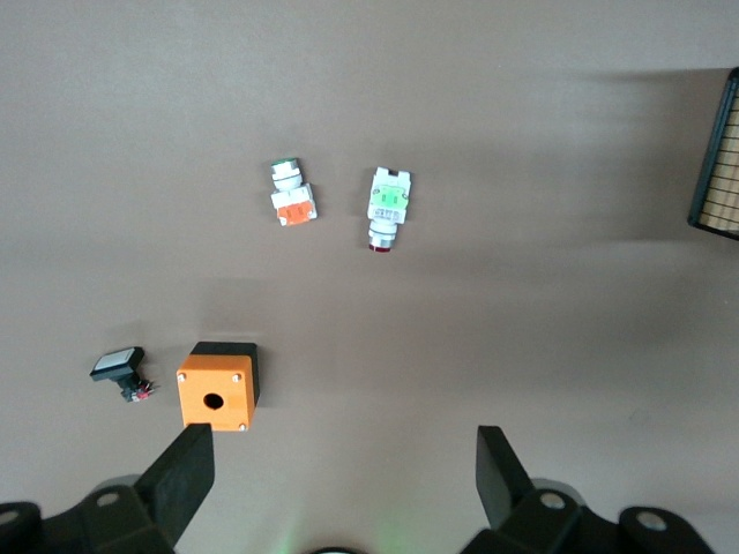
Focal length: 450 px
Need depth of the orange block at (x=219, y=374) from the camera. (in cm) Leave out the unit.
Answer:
47
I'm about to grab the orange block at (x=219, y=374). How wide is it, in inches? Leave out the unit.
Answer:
3
